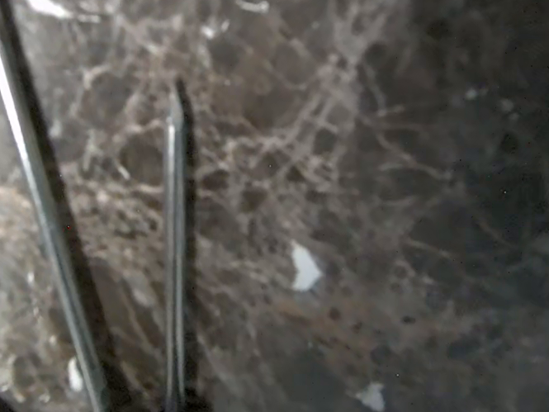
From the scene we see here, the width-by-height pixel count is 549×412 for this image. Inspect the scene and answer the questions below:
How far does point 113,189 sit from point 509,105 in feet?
0.189

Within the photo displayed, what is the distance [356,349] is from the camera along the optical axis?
101mm

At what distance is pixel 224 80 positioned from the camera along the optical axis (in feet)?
0.242

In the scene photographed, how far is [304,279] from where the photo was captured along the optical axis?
92mm

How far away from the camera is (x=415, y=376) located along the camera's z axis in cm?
10.7

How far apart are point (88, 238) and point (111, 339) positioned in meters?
0.018

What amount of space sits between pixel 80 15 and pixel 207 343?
53mm

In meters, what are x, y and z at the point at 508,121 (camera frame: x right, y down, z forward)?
(0.033, -0.012, 0.088)

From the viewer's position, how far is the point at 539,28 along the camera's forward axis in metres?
0.082

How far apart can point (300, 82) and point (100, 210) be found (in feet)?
0.108

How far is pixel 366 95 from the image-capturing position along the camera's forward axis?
0.262 feet

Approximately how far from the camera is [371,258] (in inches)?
3.66

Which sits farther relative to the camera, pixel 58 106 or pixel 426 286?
pixel 426 286

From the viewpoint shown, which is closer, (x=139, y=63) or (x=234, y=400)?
(x=139, y=63)

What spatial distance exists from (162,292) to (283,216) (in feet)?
0.071

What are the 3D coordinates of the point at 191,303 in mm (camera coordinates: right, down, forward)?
(-14, 14, 89)

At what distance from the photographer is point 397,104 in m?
0.082

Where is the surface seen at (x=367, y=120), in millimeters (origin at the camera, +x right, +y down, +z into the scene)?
(12, -12, 82)

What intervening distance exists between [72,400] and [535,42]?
87 mm

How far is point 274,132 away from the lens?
7.9cm
